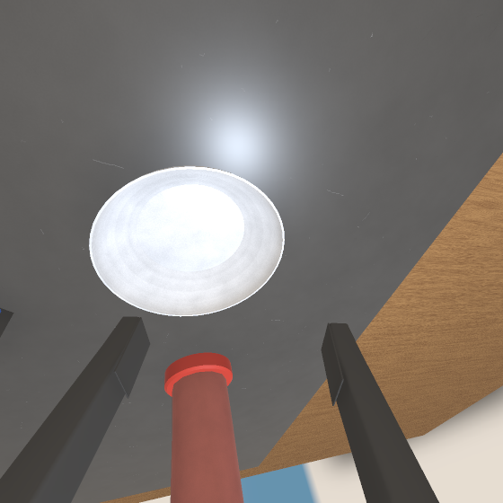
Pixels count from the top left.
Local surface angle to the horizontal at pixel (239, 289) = 58°
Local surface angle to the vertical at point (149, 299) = 30°
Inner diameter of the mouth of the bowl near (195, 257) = 0.134 meters
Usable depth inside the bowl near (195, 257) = 0.030 meters
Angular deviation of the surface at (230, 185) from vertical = 44°
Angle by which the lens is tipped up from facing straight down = 42°
